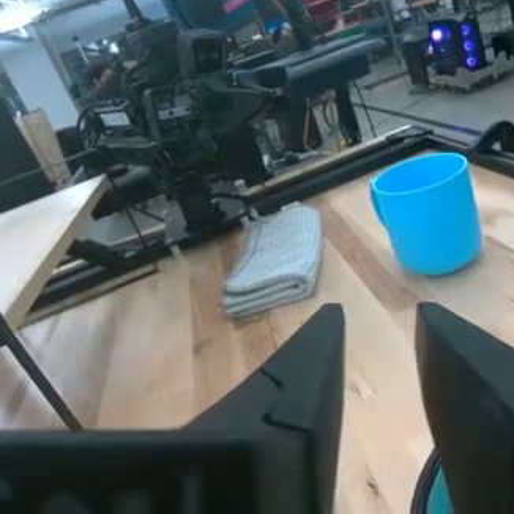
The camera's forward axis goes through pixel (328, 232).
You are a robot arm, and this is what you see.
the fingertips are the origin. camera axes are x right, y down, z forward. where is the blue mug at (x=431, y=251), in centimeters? (7.8, -0.3, 33.9)
